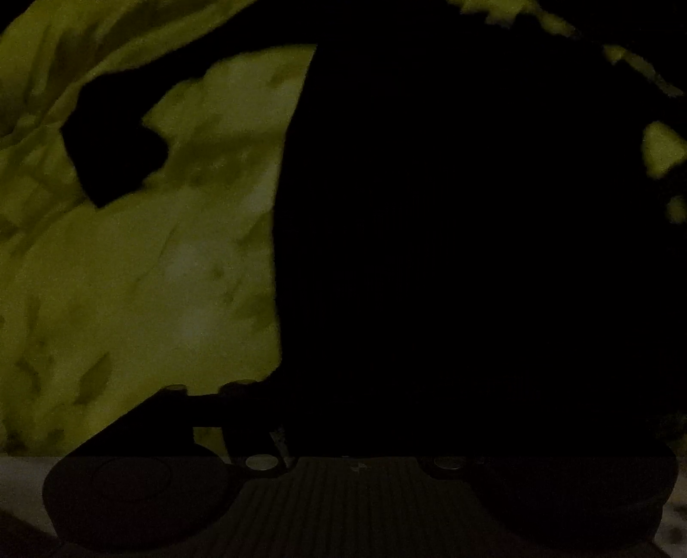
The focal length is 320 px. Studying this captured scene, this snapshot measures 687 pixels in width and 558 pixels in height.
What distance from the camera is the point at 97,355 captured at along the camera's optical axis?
162 mm

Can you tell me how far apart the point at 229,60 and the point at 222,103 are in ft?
0.20

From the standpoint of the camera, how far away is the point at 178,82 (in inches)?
8.85

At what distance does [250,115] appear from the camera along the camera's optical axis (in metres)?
0.21

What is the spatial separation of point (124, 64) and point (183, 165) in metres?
0.18

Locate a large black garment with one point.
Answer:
[451,236]

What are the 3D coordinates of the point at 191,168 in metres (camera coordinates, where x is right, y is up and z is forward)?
(-0.123, 0.098, 0.215)

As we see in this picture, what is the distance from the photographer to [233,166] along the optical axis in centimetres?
20.8

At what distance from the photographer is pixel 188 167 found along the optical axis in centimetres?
21.6

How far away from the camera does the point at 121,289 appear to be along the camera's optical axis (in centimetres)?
17.8

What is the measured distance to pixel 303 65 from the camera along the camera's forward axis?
221 millimetres

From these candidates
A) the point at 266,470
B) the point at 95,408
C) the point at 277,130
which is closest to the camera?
the point at 266,470

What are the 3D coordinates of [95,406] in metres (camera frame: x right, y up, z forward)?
(-0.169, -0.075, 0.153)

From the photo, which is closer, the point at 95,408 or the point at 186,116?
the point at 95,408

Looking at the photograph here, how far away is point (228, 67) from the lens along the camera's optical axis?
0.22 m

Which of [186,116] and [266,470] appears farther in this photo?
[186,116]

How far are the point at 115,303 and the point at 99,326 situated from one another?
21 millimetres

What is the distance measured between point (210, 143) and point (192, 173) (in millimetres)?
27
